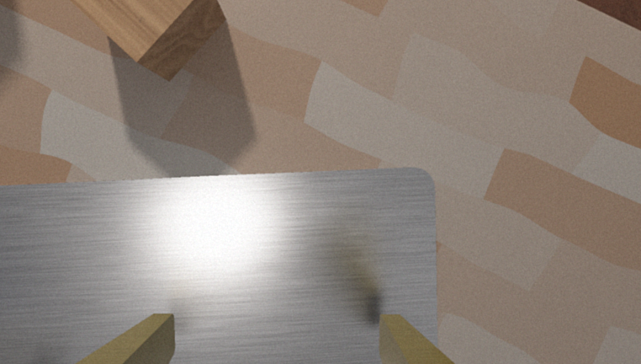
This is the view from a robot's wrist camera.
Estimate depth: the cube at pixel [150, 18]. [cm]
About 11.1 centimetres.
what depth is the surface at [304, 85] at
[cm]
About 14.6 centimetres.
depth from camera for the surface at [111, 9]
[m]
About 0.110 metres.
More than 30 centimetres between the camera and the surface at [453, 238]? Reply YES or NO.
NO.
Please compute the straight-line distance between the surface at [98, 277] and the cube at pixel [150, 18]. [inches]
About 3.8 inches.
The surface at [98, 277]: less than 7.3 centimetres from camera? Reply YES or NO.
NO.
